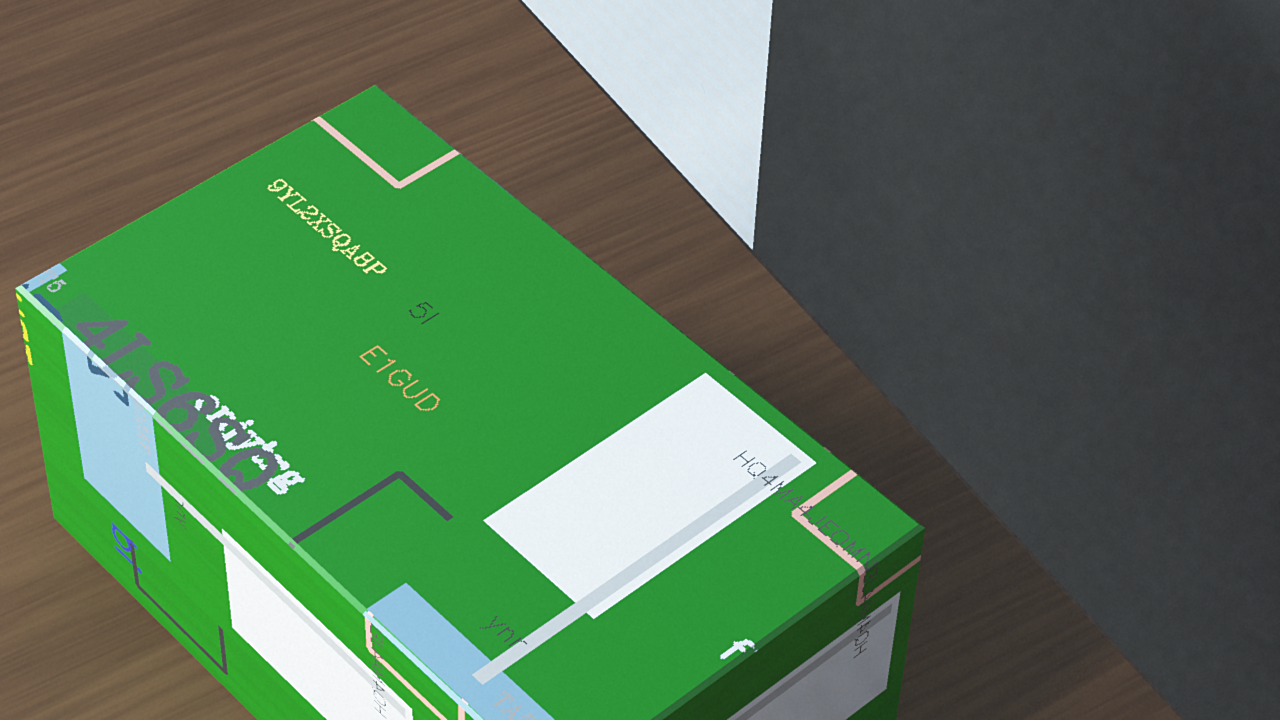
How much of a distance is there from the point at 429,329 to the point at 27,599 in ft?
0.318

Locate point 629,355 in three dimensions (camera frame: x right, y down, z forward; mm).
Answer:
(-2, -1, 526)

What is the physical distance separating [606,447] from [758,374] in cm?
10.2

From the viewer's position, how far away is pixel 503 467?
0.508 metres

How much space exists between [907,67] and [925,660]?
696 millimetres

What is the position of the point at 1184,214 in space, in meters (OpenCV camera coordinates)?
(0.193, -0.052, 1.108)

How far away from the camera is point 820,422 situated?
601 mm

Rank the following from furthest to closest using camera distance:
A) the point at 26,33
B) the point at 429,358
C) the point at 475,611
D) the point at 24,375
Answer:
the point at 26,33, the point at 24,375, the point at 429,358, the point at 475,611

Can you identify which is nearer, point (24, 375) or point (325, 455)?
point (325, 455)

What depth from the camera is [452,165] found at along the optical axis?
21.89 inches

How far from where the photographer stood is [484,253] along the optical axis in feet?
1.776

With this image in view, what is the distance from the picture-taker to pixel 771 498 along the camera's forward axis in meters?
0.505

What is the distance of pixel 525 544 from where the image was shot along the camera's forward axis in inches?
19.59

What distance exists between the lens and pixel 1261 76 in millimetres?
1038

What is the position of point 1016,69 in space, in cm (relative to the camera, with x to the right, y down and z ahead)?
(14.0, -10.8, 116.7)

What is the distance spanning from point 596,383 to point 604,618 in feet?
0.163

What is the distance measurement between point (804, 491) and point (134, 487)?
11.8 centimetres

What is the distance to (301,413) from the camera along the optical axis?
1.689ft

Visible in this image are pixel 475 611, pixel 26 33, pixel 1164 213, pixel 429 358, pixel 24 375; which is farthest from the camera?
pixel 1164 213

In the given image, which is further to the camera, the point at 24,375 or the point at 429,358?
the point at 24,375

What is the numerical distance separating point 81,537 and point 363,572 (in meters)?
0.098

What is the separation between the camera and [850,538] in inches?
19.70

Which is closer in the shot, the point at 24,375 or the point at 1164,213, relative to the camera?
the point at 24,375
